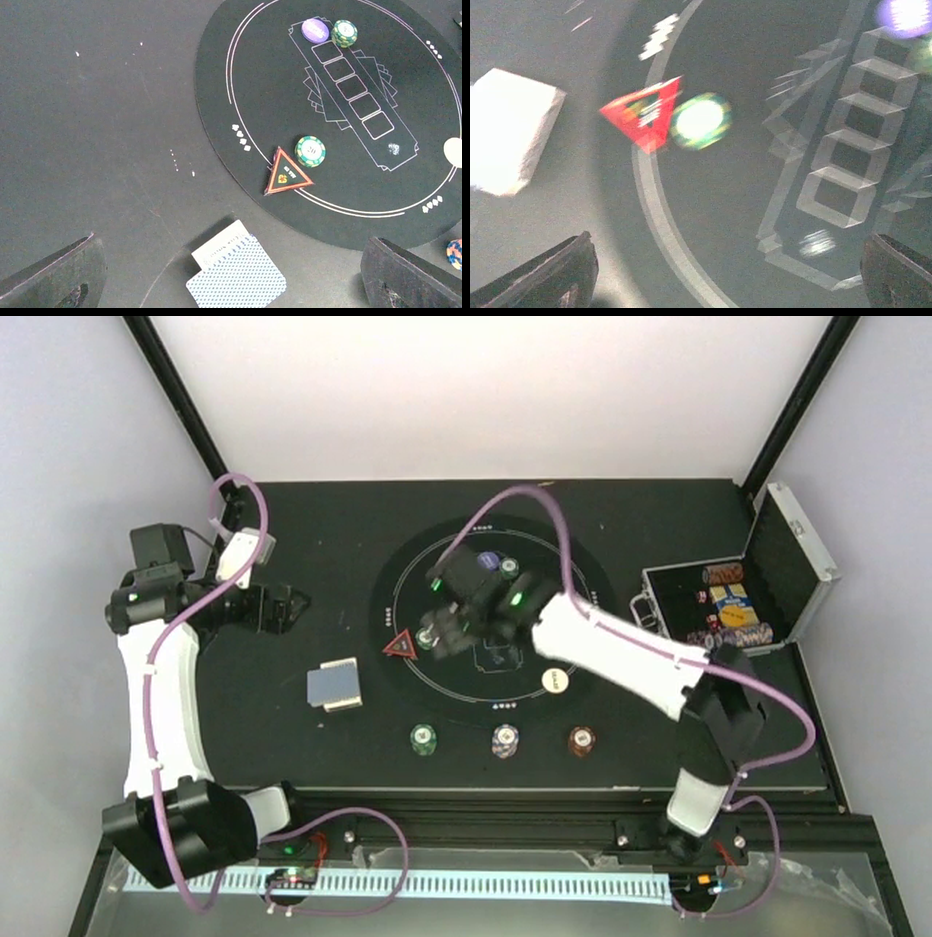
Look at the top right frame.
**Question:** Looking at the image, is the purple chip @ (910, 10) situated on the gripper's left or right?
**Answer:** Right

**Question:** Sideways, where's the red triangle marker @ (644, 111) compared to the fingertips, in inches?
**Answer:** Left by 2.8 inches

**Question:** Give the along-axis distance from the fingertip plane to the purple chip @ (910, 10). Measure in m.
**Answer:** 0.237 meters

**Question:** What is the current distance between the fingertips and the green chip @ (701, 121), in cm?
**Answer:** 17.5 centimeters

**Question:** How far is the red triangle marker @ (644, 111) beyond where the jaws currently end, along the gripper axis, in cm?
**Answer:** 18.2 centimeters

